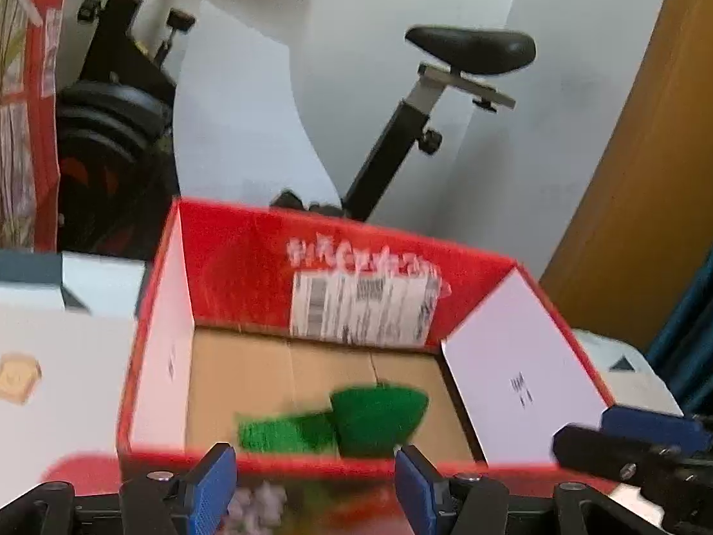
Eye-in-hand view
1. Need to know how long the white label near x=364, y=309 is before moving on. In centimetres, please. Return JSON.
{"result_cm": 12.8}
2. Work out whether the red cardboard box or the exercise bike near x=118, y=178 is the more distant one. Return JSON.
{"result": "exercise bike"}
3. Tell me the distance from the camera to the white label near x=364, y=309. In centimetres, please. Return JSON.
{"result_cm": 41.7}
